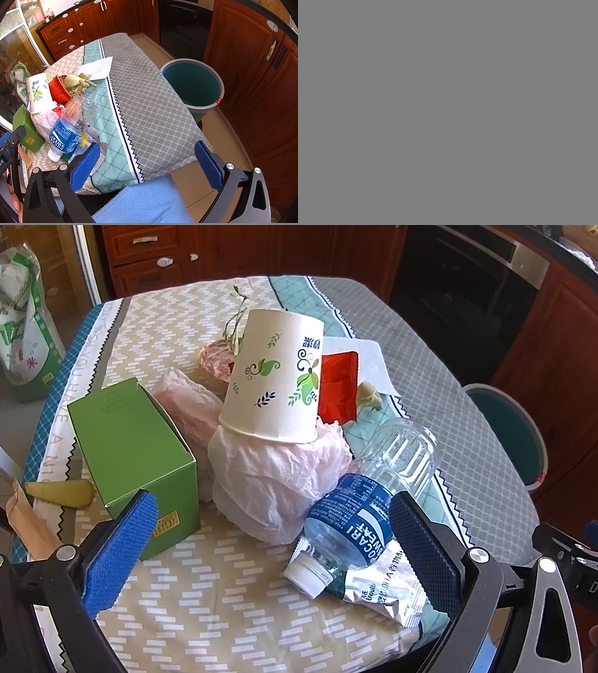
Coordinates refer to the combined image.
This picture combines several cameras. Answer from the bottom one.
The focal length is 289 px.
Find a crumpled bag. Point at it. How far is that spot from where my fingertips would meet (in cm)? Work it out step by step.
Where the fingertips would meet: pixel (270, 489), depth ≈ 13.1 cm
Crumpled bag: pixel (274, 480), depth ≈ 18.1 cm
Ahead = object depth − fingertip depth = 18.1 − 13.1 = 5.0 cm
Right of the fingertips ≈ 0.2 cm
Down from the fingertips ≈ 0.7 cm
Distance = √(ahead² + right² + down²) = √(5.0² + 0.2² + 0.7²) = 5.1 cm
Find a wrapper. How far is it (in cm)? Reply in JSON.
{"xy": [387, 593], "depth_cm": 17.9}
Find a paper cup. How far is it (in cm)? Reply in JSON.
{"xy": [274, 372], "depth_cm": 17.4}
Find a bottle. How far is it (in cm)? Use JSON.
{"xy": [354, 523], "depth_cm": 17.0}
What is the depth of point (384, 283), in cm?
110.7
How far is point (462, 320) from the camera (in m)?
0.74
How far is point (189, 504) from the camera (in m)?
0.19
